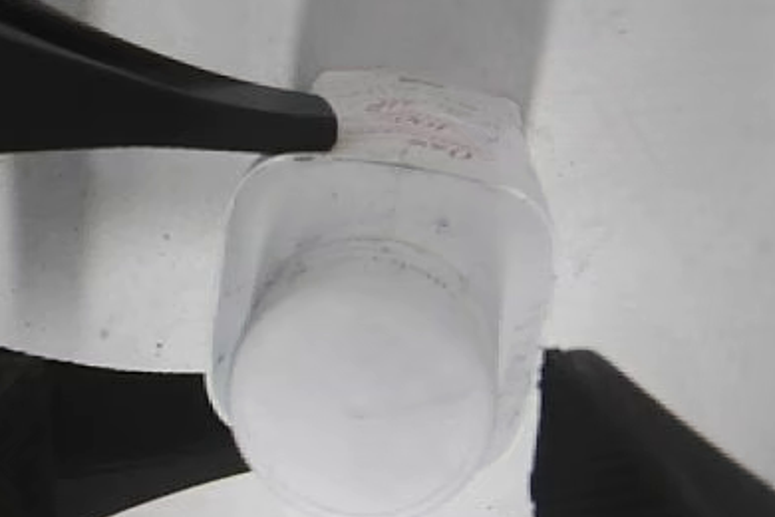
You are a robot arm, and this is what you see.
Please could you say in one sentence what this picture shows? It shows a close view of a white container with a round lid, with black gripper fingers around it, against a pale surface.
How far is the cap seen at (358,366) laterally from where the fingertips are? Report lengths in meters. Right 0.01 metres.
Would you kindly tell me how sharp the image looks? Rather soft and blurry.
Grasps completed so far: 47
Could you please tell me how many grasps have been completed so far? So far, 47 grasps have been completed.
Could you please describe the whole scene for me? A white, squarish container with a round white lid is seen from above, with black gripper fingers around it. A pale label with faint reddish writing is on its far side. The surface behind it is whitish, with greyish bands and a few dark specks.
